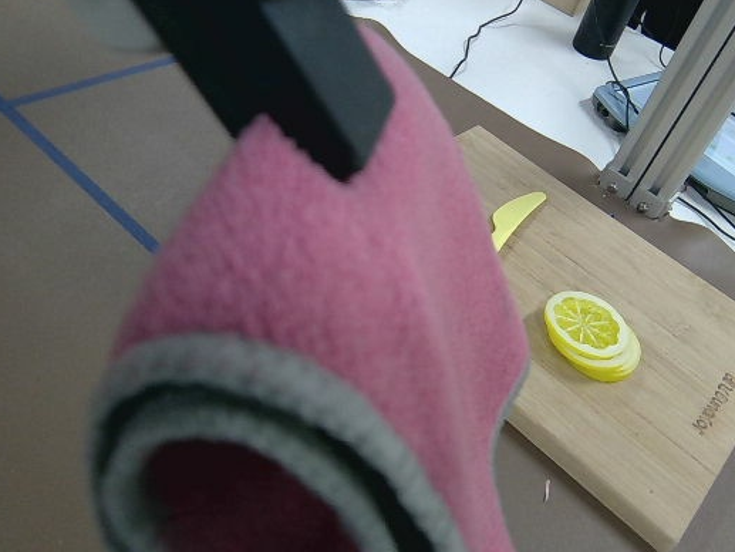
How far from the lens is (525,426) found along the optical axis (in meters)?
0.41

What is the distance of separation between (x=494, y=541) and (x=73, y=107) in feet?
1.71

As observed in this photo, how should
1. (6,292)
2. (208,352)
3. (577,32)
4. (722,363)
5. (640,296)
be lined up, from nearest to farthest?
(208,352), (6,292), (722,363), (640,296), (577,32)

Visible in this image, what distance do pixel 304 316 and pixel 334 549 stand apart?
4.9 cm

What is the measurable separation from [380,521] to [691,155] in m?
0.54

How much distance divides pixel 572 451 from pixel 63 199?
383 mm

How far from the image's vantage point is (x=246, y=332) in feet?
0.30

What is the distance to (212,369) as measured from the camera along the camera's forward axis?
0.09 metres

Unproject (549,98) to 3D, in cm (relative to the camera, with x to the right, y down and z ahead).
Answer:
(26.7, -26.0, 95.6)

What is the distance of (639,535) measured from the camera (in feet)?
1.24

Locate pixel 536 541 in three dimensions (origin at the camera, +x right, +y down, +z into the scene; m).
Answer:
(0.095, 0.148, 0.363)

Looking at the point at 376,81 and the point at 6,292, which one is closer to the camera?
the point at 376,81

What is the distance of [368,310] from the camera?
0.10m

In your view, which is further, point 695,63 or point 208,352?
point 695,63

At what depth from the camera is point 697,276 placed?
534 millimetres

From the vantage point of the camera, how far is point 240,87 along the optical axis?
0.328ft

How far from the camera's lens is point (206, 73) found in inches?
3.95

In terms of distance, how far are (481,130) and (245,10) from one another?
0.56 m

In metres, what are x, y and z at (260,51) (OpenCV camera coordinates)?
(-0.015, -0.032, 0.095)

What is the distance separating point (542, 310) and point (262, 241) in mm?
400

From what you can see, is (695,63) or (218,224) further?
(695,63)

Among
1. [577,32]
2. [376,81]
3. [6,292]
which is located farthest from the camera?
[577,32]

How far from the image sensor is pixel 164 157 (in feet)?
1.73
